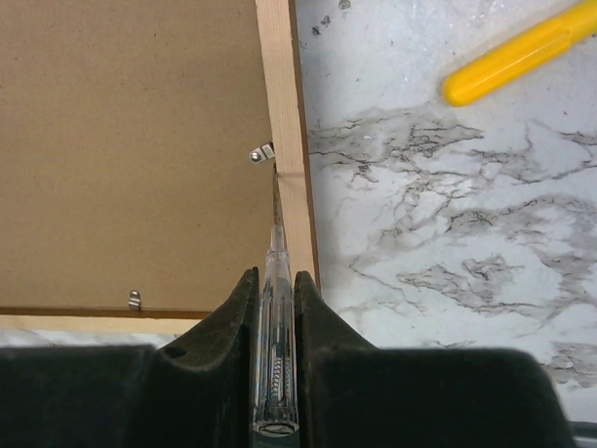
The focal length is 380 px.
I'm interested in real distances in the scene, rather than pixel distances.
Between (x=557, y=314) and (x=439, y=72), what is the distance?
0.174m

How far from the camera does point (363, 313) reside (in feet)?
0.873

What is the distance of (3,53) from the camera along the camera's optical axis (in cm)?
20.4

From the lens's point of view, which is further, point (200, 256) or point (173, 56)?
point (200, 256)

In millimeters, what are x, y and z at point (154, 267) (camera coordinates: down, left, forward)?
(30, 99, 260)

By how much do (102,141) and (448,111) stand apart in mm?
197

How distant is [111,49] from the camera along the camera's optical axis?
197mm

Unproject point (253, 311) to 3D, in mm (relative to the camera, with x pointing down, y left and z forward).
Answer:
(24, 12, 103)

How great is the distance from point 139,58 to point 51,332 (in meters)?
0.249

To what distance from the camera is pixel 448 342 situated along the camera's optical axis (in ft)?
0.871

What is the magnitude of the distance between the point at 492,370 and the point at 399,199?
0.205 metres

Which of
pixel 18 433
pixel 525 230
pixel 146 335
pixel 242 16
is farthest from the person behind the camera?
pixel 146 335

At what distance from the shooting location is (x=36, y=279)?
281mm

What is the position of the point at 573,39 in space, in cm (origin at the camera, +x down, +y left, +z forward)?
(-8.4, -12.6, 17.4)

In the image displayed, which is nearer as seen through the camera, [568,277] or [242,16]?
[242,16]

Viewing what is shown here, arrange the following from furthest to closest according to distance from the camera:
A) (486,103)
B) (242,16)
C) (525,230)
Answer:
(525,230), (486,103), (242,16)

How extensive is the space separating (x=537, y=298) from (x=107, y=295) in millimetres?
297

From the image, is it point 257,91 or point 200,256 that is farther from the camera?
point 200,256

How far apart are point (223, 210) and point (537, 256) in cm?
19.4

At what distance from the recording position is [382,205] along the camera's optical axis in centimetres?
23.4

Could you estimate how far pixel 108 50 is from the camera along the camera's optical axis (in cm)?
19.7

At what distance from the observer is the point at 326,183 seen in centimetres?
23.3

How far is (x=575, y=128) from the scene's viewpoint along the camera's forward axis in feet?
0.663
